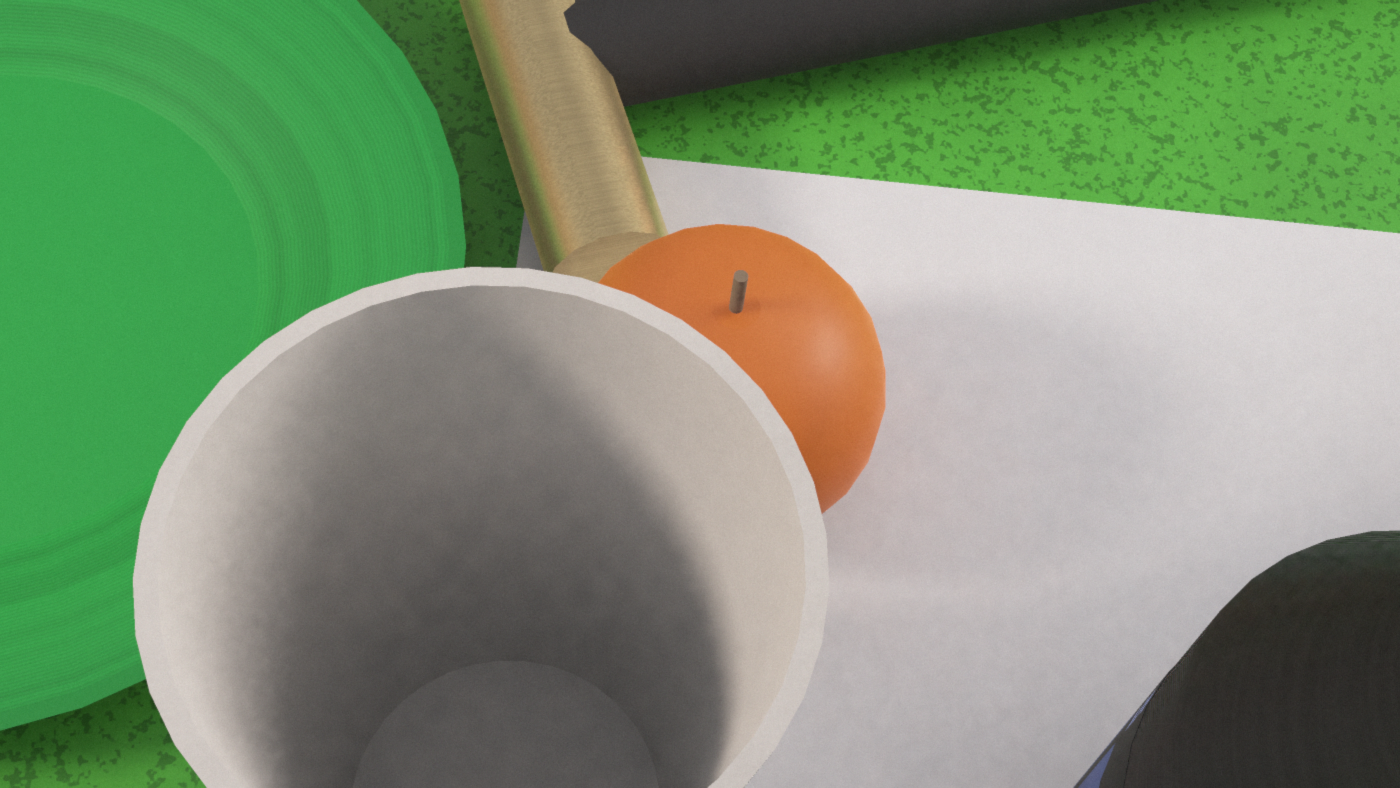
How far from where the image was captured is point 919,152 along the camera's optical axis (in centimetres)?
41.1

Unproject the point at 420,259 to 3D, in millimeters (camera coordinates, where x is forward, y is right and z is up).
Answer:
(367, -56, 27)

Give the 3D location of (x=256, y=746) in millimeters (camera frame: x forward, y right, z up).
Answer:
(261, -63, -50)

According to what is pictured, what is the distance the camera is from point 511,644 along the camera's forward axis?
33.4cm

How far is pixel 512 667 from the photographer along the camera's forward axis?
338 millimetres

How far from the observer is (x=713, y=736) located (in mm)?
283

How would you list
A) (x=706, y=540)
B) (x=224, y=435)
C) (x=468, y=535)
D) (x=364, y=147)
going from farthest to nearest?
(x=364, y=147)
(x=468, y=535)
(x=706, y=540)
(x=224, y=435)

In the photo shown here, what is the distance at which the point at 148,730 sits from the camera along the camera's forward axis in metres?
0.334

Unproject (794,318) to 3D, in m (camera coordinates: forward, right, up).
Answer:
(0.320, 0.017, 0.013)

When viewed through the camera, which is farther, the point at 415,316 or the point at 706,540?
the point at 706,540

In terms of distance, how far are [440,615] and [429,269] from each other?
7.9 cm

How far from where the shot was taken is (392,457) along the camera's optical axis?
0.908ft

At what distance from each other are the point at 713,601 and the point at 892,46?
17.4 cm

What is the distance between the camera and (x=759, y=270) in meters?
0.324

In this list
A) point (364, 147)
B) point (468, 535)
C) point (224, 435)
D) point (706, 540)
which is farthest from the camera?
point (364, 147)

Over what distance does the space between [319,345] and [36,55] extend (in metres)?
0.191

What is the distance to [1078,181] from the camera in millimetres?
410

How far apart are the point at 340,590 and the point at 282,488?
0.116 feet

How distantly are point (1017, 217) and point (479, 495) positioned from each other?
6.32 inches

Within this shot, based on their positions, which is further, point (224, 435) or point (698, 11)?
point (698, 11)

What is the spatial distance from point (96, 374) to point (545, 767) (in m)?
0.122

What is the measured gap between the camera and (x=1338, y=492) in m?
0.373
